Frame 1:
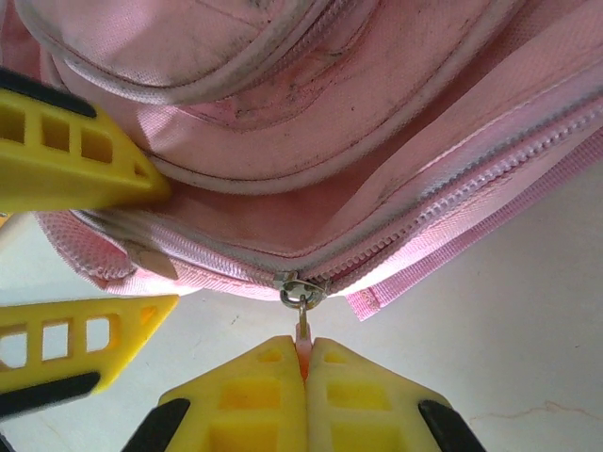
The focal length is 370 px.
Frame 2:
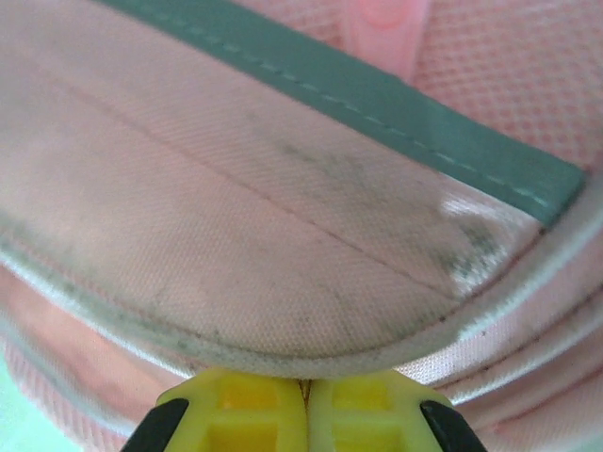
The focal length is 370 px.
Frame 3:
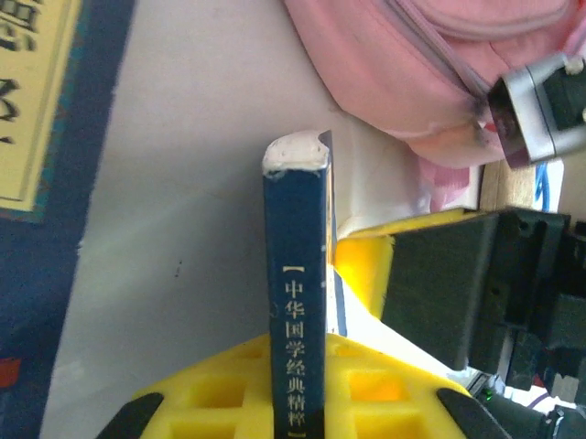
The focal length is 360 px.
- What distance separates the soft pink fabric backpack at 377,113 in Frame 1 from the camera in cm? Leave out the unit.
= 11.5
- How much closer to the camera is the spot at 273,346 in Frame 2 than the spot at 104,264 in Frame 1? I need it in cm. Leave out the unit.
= 6.3
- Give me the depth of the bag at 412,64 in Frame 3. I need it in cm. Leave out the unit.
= 15.3
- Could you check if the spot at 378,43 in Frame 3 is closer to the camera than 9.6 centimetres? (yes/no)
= No
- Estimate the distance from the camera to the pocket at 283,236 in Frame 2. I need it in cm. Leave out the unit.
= 8.1
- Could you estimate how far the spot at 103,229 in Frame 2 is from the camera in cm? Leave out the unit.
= 8.3
